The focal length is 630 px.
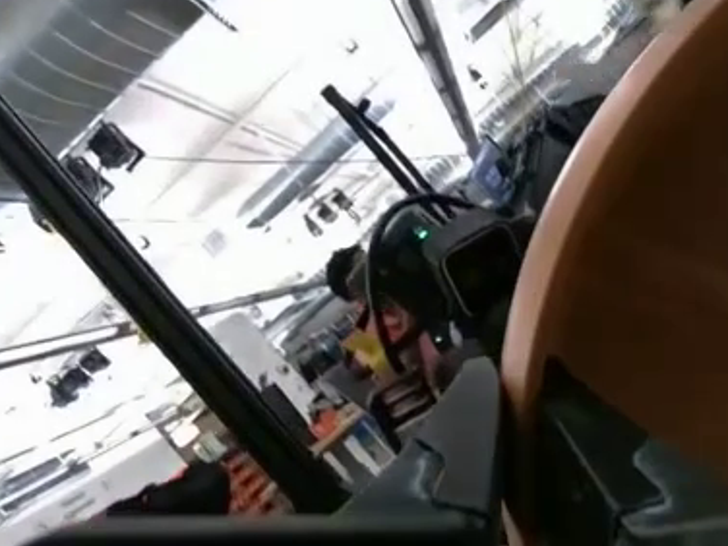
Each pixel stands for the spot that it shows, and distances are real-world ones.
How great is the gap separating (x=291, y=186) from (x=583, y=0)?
2460 millimetres

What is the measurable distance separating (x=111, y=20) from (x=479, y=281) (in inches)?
107.95

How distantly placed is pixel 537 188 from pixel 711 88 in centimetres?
44.3

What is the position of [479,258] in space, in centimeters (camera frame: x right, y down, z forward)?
(6.6, -0.8, 35.1)

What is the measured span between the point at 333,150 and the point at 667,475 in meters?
4.602

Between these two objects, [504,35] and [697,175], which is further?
[504,35]

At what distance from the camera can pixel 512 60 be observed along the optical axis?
444.0 cm

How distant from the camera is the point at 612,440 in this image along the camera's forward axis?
7.1cm

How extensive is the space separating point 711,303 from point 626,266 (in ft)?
0.063

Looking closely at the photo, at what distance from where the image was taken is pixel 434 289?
394 millimetres

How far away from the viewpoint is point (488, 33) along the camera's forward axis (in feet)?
14.631

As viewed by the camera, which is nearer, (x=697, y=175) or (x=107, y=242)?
(x=697, y=175)

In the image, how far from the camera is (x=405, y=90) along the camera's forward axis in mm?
4491

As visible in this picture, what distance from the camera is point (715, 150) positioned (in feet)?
0.367

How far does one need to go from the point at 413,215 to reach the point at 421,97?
14.038ft

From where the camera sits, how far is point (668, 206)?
0.113m

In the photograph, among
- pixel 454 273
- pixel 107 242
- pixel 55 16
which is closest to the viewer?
pixel 454 273

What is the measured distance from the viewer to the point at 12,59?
246.7 centimetres

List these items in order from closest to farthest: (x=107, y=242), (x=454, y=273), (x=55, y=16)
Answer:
(x=454, y=273)
(x=107, y=242)
(x=55, y=16)

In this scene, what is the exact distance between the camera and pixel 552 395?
85 millimetres

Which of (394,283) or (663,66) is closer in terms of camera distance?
(663,66)

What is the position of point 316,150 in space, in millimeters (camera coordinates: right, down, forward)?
(-320, -875, 4588)

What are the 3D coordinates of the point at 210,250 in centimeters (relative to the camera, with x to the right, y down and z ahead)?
(-106.2, -15.4, 460.2)
